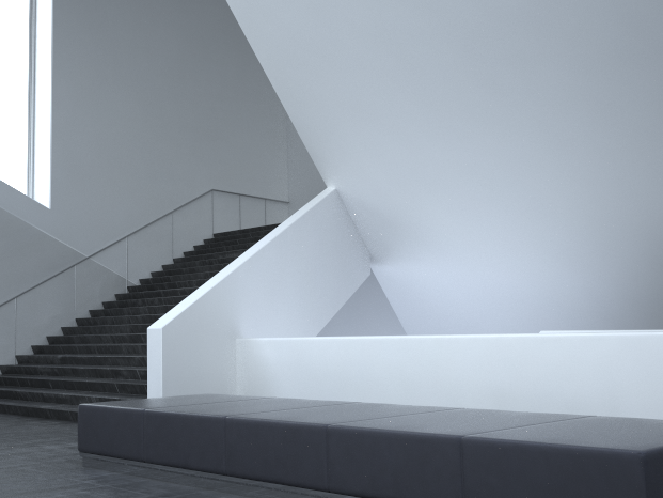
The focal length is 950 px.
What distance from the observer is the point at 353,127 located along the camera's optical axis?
14942 mm

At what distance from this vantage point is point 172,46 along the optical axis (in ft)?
73.7

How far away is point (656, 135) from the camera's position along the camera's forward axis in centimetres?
1079

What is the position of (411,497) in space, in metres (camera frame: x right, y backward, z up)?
(0.48, -5.82, -1.50)

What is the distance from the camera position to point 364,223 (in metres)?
17.6

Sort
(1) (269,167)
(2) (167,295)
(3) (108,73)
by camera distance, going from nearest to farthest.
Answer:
(2) (167,295)
(3) (108,73)
(1) (269,167)

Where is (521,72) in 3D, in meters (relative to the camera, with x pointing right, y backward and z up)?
(2.29, -11.33, 2.13)

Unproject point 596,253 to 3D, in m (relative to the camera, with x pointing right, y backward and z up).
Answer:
(3.78, -13.59, -0.06)

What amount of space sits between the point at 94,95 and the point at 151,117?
5.88ft

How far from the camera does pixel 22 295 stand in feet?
59.9

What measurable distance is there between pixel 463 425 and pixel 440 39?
22.3 feet

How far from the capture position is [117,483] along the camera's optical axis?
7.80m

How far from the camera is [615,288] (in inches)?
552

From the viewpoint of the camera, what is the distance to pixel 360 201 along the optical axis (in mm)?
16971

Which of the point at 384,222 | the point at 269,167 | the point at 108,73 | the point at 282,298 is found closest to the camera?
the point at 282,298

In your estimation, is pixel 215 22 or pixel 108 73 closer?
pixel 108 73

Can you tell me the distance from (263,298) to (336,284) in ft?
9.44

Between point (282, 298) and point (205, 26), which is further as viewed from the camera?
point (205, 26)

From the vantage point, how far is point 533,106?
11.7 metres

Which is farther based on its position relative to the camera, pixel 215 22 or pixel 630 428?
pixel 215 22

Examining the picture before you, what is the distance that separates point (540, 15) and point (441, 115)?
3.00 m

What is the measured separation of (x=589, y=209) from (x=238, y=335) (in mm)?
5174

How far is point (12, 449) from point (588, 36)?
7.65 m
